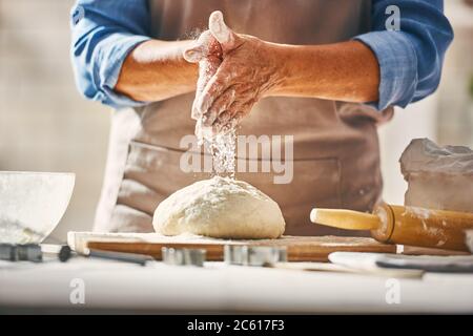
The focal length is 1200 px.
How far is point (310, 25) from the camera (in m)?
2.083
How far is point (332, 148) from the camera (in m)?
2.117
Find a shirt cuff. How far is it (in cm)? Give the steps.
Location: (393, 67)
Opposite edges: (386, 30), (400, 106)
Size in pixels = √((400 − 386)² + (106 − 30)²) = 77 px
Physical size ≈ 12.8 cm
Depth = focal length × physical size ÷ size in pixels = 1200 × 12.8 ÷ 77 = 199.5 cm
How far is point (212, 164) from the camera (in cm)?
202.3
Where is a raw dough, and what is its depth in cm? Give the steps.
Location: (220, 211)
Opposite edges: (156, 209), (282, 214)
Size in pixels = √((282 − 156)² + (214 − 209)²) = 126 px
Physical size ≈ 18.9 cm
Depth = focal length × physical size ÷ size in pixels = 1200 × 18.9 ÷ 126 = 180.0 cm
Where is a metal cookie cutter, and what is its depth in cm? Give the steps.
Location: (254, 255)
Opposite edges: (224, 254), (286, 255)
Size in pixels = √((286 − 224)² + (255 − 254)²) = 62 px
Physical size ≈ 8.3 cm
Depth = focal length × physical size ÷ size in pixels = 1200 × 8.3 ÷ 62 = 160.6 cm
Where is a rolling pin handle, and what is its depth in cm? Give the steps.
Location: (345, 218)
Opposite edges: (310, 215), (379, 223)
Size in pixels = √((379 − 310)² + (223 − 215)²) = 69 px
Physical size ≈ 9.9 cm
Depth = focal length × physical size ÷ size in pixels = 1200 × 9.9 ÷ 69 = 172.2 cm
